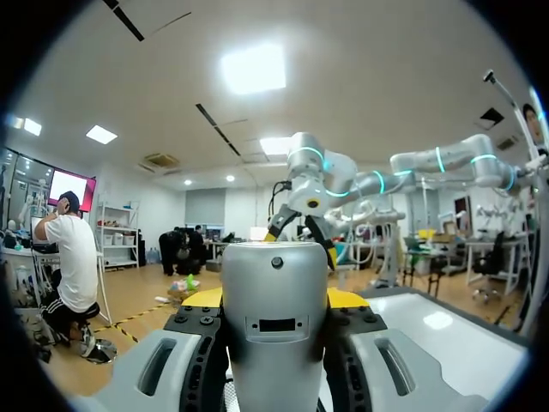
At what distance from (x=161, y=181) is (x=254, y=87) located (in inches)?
166.35

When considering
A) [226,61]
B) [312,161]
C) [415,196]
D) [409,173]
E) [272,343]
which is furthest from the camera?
[415,196]

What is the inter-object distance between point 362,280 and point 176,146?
14.779ft

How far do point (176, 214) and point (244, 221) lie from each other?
7.608 feet

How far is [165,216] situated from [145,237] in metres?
0.974

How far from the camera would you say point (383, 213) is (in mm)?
1761

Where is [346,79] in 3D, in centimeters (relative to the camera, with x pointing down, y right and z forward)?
(-149.6, 75.5, 153.8)

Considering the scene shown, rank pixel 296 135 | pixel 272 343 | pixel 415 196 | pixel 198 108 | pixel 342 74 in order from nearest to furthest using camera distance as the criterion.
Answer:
pixel 272 343
pixel 296 135
pixel 342 74
pixel 198 108
pixel 415 196

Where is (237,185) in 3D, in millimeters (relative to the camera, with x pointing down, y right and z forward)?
(-780, -1228, 5217)

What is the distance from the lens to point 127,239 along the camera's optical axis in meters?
3.260

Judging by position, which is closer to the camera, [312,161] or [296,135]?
[312,161]

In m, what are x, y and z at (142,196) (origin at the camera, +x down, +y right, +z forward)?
(-0.422, -3.735, 3.959)

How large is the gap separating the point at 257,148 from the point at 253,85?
67.68 inches

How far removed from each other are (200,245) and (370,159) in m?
4.635

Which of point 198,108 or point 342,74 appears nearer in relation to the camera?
point 342,74

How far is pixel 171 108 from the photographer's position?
1.863 m

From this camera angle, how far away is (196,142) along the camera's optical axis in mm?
2882

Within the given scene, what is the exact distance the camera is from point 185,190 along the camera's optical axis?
5.421m

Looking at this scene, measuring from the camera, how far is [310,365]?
6.7 centimetres

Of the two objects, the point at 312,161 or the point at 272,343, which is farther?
the point at 312,161

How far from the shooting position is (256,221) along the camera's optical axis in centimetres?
509.5

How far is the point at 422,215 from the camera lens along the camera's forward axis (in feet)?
11.980

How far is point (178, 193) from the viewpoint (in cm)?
532.5
